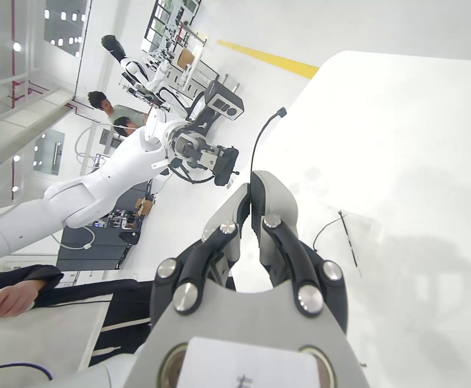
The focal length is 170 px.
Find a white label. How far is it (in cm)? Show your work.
Pixel: (211, 364)
Opposite edges: (183, 362), (315, 362)
Size in pixels = 315 - 183 = 132 px
Real size ~ 3.6 cm
Distance = focal length * real size / size in pixels = 170 * 3.6 / 132 = 4.6 cm
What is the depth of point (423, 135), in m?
0.239
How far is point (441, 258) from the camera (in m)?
0.193
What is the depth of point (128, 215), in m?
4.628
